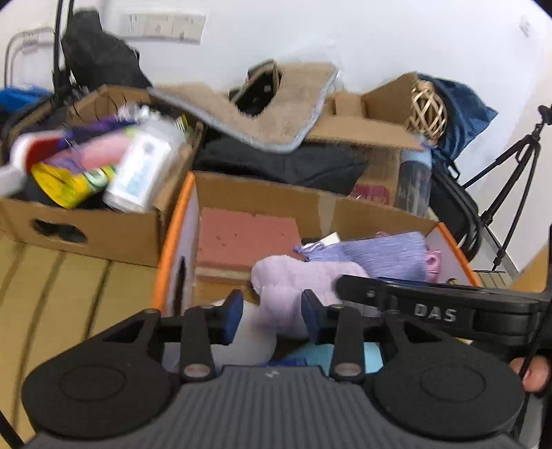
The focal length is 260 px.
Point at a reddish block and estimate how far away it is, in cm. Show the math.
Position in the image: (245, 238)
Edges: (199, 236), (292, 248)
Size in pixels = sqrt((292 - 199)**2 + (248 - 236)**2) = 94 px
True size ~ 8.8 cm
Depth = focal length * true size / size in pixels = 260 * 8.8 / 94 = 24.3 cm
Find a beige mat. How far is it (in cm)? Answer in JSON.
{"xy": [276, 117], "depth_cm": 34.8}
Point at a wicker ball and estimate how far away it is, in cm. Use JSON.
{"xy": [427, 113], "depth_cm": 57.5}
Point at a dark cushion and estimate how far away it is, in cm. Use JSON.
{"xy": [279, 166], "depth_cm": 28.5}
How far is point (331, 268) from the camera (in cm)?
19.1
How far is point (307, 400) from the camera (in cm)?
4.8
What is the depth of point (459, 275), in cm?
25.5
